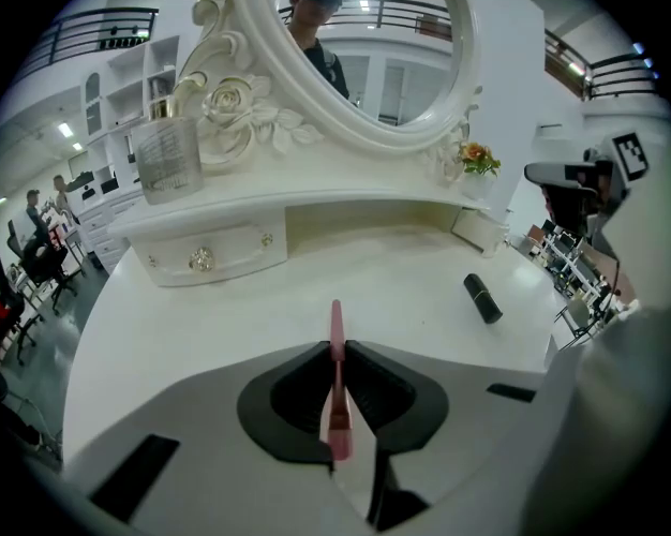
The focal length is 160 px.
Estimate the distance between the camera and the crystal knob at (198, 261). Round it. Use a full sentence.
From the look of it, the crystal knob at (198, 261) is 0.13 m from the camera.
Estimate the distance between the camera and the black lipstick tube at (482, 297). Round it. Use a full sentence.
From the look of it, the black lipstick tube at (482, 297) is 0.17 m from the camera.
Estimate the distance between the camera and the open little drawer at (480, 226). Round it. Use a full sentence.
From the look of it, the open little drawer at (480, 226) is 0.28 m from the camera.
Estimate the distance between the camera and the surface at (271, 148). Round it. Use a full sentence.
From the look of it, the surface at (271, 148) is 0.19 m from the camera.
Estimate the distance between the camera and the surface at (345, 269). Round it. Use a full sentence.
From the look of it, the surface at (345, 269) is 0.20 m from the camera.
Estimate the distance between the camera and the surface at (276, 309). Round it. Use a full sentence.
From the look of it, the surface at (276, 309) is 0.15 m from the camera.
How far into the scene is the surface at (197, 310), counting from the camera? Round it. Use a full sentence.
The depth of the surface at (197, 310) is 0.13 m.
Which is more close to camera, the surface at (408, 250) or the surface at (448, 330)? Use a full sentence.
For the surface at (408, 250) versus the surface at (448, 330), closer to the camera is the surface at (448, 330).
